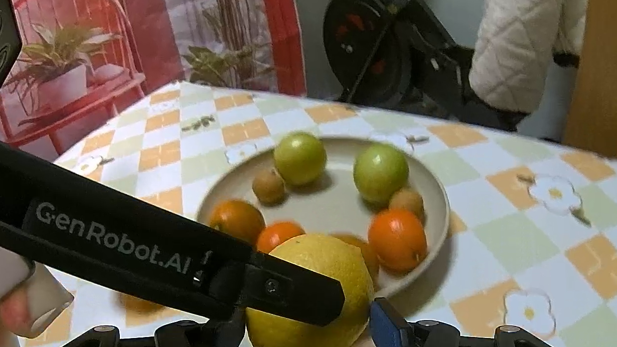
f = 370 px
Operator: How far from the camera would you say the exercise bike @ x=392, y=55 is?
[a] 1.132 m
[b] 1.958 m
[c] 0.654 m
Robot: [a]
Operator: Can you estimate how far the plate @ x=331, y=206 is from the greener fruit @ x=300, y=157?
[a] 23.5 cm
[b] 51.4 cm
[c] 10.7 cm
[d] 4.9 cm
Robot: [d]
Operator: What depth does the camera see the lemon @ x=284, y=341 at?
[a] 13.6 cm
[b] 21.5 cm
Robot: [a]
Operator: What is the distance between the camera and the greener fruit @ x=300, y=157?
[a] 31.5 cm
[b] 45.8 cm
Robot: [a]
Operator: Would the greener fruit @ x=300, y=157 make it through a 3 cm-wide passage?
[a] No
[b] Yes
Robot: [a]
